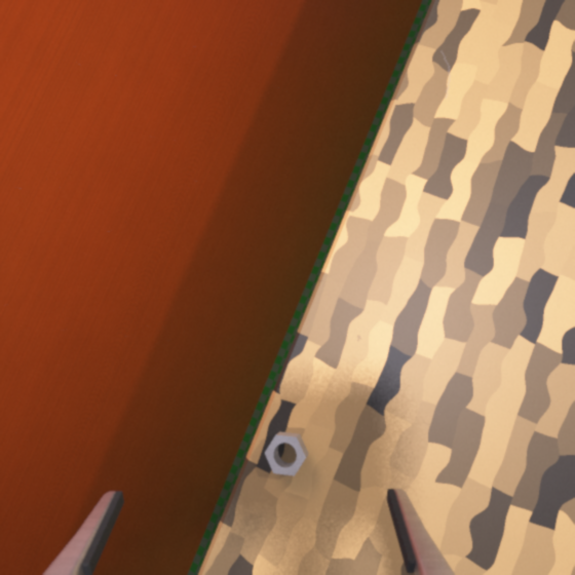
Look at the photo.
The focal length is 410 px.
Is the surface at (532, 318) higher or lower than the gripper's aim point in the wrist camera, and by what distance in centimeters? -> Move 2.9 cm up.
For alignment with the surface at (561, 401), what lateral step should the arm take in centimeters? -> My estimate is 12.2 cm right.
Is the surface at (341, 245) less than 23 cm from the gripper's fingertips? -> Yes
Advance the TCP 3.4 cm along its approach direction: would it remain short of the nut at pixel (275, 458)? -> Yes
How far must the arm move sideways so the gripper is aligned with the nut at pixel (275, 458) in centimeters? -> Looks like 0.5 cm right.
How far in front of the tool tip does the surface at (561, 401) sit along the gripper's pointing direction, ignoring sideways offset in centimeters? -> I'd say 4.6 cm.
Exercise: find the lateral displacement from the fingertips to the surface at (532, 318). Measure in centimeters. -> 11.5 cm right, more or less.
